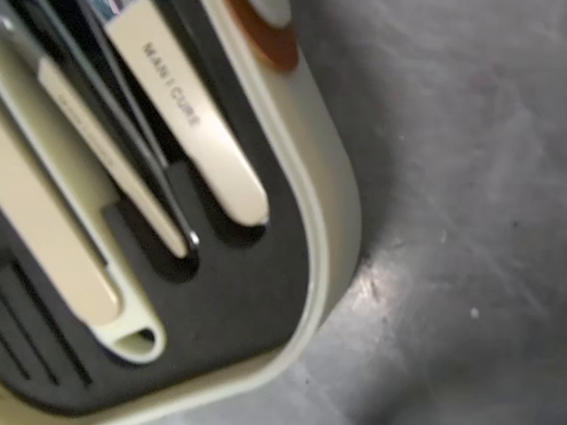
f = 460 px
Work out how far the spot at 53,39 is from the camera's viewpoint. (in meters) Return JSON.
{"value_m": 0.089}
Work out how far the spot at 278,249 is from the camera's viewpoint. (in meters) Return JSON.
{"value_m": 0.080}
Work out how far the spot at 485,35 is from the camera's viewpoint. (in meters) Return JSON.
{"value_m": 0.071}
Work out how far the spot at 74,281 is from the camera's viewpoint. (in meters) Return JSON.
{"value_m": 0.096}
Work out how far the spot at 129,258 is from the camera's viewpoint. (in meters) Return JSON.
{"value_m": 0.093}
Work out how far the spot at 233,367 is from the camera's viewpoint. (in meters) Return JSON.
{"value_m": 0.090}
